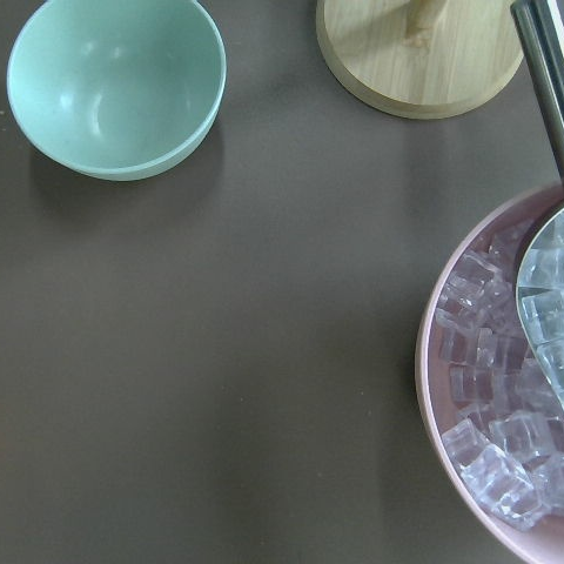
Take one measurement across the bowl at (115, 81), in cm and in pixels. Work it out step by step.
True size ≈ 13.2 cm
Edges: (7, 89), (222, 89)
Apparent size = 222 - 7 = 215 px
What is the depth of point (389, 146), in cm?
38.0
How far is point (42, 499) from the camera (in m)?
0.342
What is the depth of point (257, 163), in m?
0.380
